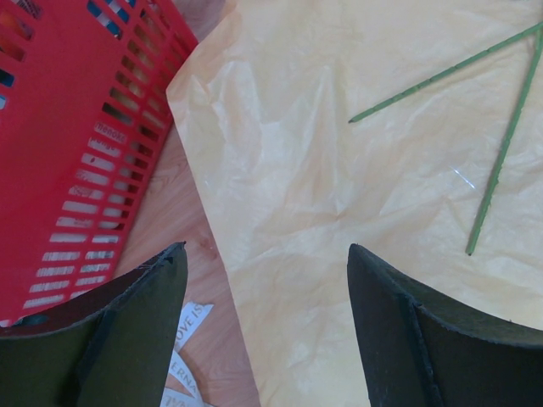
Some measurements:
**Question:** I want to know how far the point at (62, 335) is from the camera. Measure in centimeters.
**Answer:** 6.0 cm

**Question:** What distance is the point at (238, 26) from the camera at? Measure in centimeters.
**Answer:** 35.5 cm

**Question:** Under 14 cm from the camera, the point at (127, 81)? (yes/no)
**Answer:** no

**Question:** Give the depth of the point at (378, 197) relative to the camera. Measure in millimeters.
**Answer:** 327 mm

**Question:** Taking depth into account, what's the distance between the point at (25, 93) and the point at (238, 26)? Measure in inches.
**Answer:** 7.8 in

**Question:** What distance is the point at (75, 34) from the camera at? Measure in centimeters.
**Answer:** 26.8 cm

